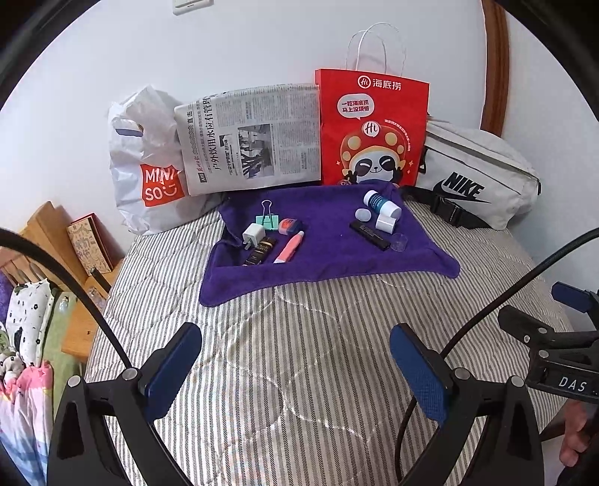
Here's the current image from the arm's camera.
<question>From this vantage point, how far off is the white charger plug seen at 251,235 (centimetres)?</question>
<answer>About 36.1 cm from the camera.</answer>
<question>Which of these is closer to the viewer: the purple towel seen at 322,262 or the red paper bag seen at 370,126?</question>
<answer>Should be the purple towel.</answer>
<question>At what distance from the camera does the dark tube seen at 261,251 appear (centimetres)?</question>
<answer>Estimated at 35.5 cm.</answer>
<question>What's the camera depth reading for the green binder clip seen at 266,220 (centimetres)?</question>
<answer>Approximately 40.3 cm.</answer>
<question>Which sits closer to the camera, point 211,327 or the grey waist bag seen at 475,175, in this frame?</question>
<answer>It looks like point 211,327 is nearer.</answer>
<question>Say the depth of the newspaper seen at 250,138. I need it in centimetres.</question>
<answer>I'd say 37.9 cm.</answer>
<question>Tell me the distance between the camera and the pink pen seen at 289,246. I need it in centimetres.</question>
<answer>35.7 cm, roughly.</answer>
